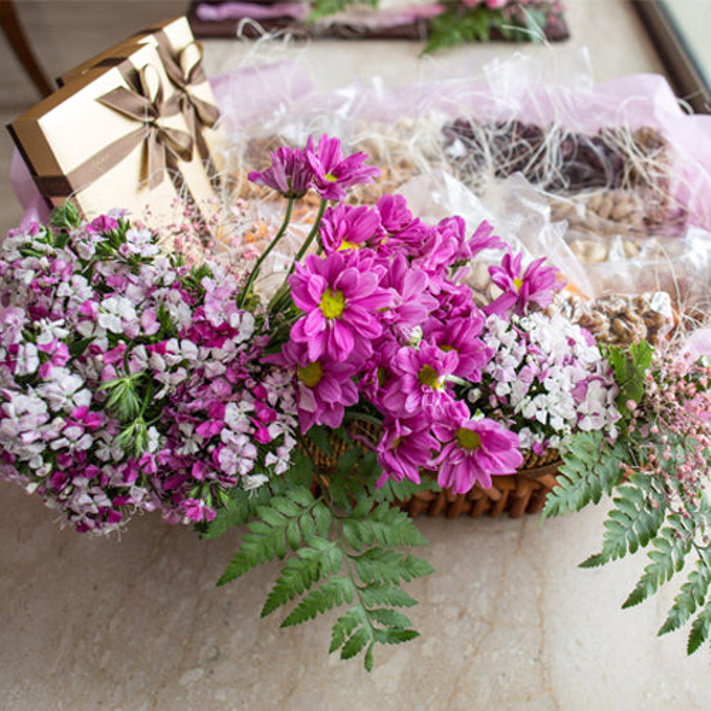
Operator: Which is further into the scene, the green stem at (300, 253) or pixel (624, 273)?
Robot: Pixel (624, 273) is more distant.
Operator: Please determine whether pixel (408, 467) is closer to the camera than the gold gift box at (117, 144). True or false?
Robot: true
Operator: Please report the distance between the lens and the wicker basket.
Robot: That's 33.4in.
